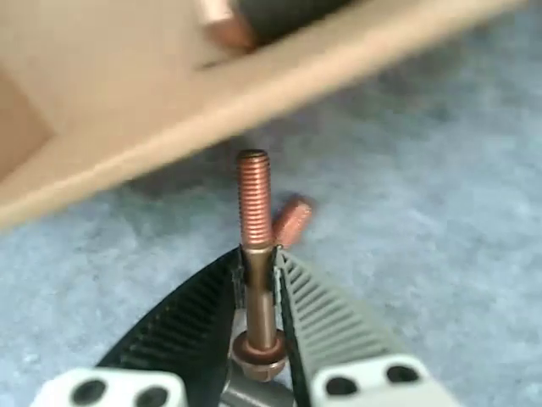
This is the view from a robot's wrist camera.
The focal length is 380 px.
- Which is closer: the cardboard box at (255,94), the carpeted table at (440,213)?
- The cardboard box.
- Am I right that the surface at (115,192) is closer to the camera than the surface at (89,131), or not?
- No.
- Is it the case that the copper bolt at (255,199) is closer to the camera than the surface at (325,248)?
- Yes.
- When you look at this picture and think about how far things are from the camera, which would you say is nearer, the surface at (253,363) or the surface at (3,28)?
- The surface at (3,28).
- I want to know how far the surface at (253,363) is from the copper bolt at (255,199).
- 5.8 centimetres.
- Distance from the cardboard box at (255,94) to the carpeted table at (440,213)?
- 9.4 centimetres.
